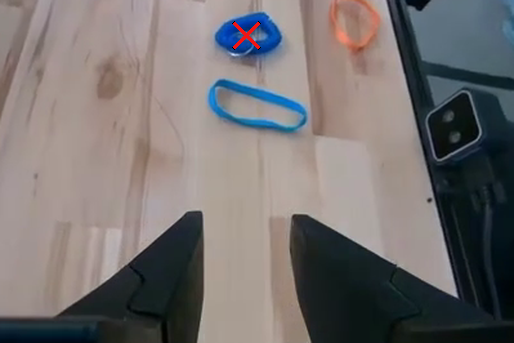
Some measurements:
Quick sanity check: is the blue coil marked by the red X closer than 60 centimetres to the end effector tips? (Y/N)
Y
